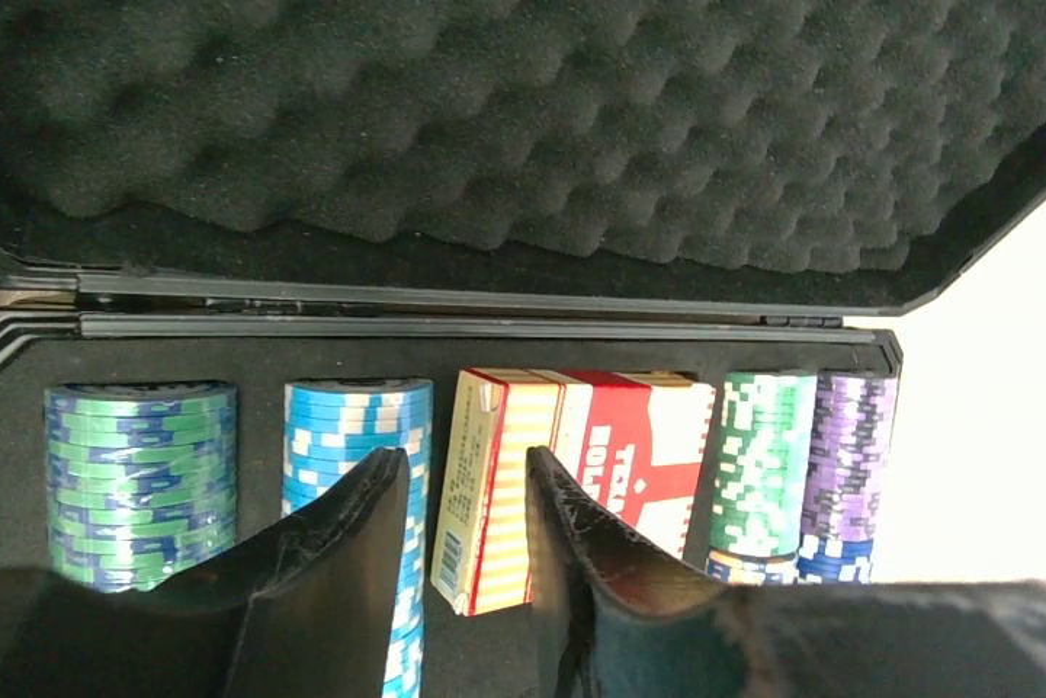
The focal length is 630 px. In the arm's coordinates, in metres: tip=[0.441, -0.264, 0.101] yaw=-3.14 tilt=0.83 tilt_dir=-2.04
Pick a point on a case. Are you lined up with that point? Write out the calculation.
Case: pixel (195, 298)
Spot straight below the gripper: (426, 437)
Offset right in the picture ≈ -0.056 m
Offset up in the picture ≈ 0.038 m
Picture right, in the arm's axes = (cos(yaw), sin(yaw)) = (cos(-3.14), sin(-3.14)) = (-1.000, -0.002)
Picture up, in the arm's axes = (-sin(yaw), cos(yaw)) = (0.002, -1.000)
Move = offset right × picture right + offset up × picture up = -0.056 × (-1.000, -0.002) + 0.038 × (0.002, -1.000) = (0.056, -0.038) m
Goal = tip + move = (0.441, -0.264) + (0.056, -0.038) = (0.497, -0.302) m
Length of the move = √(0.056² + (-0.038)²) = 0.068 m
Lined up (within 0.02 m)? 0.068 ≥ 0.02, so no
